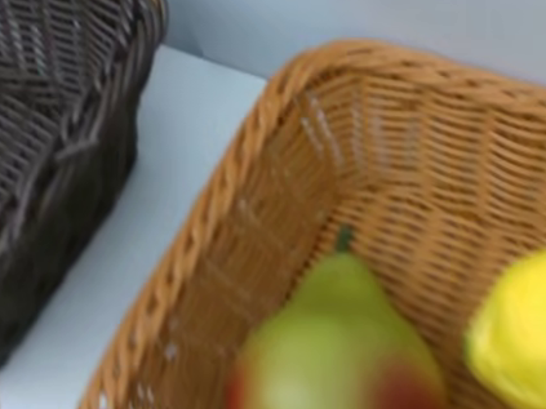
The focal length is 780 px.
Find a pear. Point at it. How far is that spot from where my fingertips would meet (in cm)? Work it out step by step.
Where the fingertips would meet: at (313, 385), depth ≈ 12.0 cm
Pear: at (337, 374), depth ≈ 22.6 cm
Ahead = object depth - fingertip depth = 22.6 - 12.0 = 10.6 cm
Right of the fingertips ≈ 1.1 cm
Down from the fingertips ≈ 2.4 cm
Distance = sqrt(ahead^2 + right^2 + down^2) = sqrt(10.6^2 + 1.1^2 + 2.4^2) = 10.9 cm
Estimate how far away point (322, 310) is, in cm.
24.4
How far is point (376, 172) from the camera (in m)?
0.33
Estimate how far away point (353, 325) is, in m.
0.24
